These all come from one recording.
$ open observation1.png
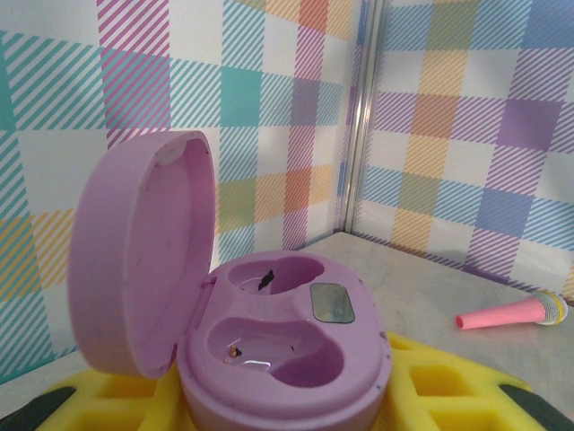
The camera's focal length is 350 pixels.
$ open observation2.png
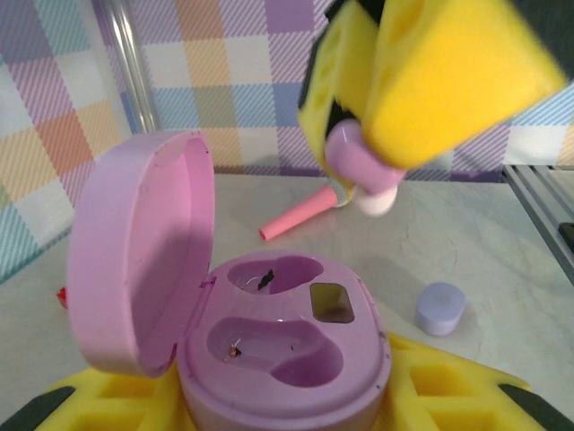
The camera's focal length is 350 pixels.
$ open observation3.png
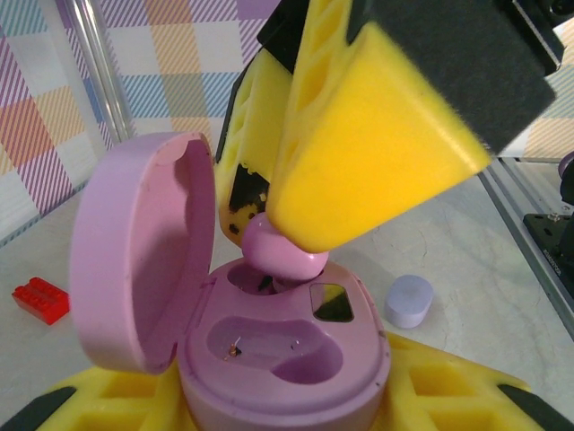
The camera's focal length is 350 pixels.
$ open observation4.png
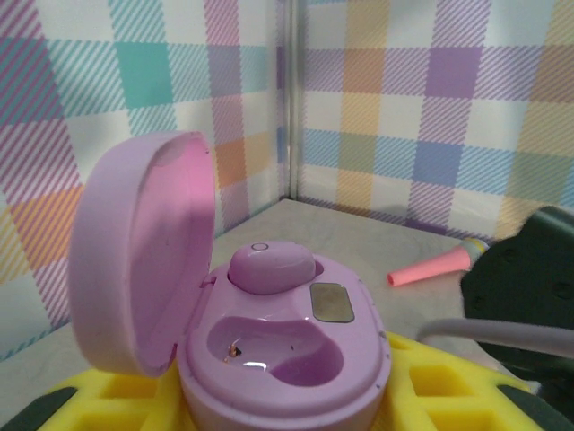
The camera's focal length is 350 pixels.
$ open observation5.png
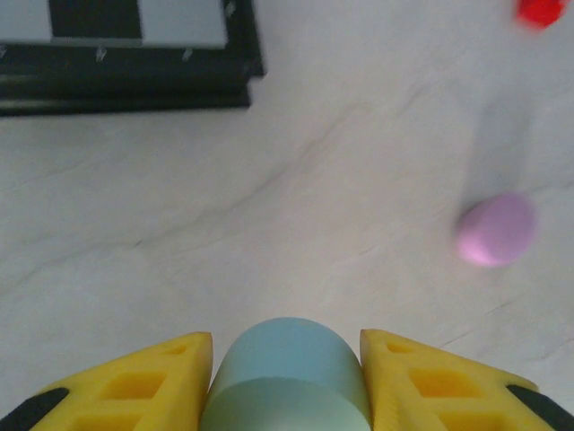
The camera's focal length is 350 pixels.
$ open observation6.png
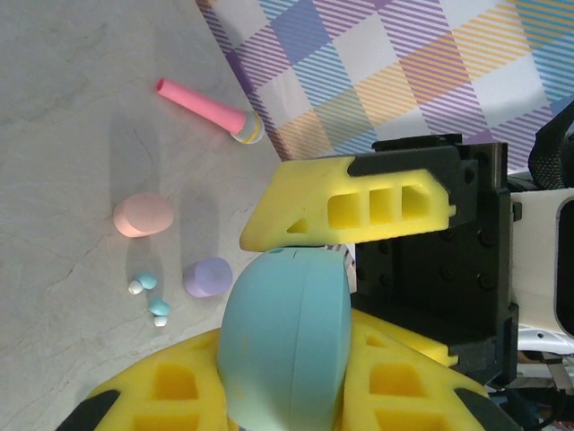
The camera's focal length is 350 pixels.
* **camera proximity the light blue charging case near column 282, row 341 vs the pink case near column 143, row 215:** light blue charging case
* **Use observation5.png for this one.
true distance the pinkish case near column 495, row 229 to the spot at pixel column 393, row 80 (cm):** 13
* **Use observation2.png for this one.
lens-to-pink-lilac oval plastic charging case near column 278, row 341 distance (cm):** 7
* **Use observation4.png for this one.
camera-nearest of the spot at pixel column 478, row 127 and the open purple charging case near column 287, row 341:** open purple charging case near column 287, row 341
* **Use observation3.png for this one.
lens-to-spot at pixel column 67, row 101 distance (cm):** 65
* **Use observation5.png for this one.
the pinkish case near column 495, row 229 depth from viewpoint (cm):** 24
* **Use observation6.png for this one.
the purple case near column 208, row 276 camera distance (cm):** 38
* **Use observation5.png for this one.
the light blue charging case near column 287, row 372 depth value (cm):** 7
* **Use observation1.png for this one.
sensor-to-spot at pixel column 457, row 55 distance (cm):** 71
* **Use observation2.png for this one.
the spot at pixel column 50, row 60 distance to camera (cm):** 57
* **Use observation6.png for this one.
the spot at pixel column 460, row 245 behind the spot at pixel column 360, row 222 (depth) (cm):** 3
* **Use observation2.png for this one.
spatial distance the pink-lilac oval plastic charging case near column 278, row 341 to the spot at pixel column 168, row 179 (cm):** 4
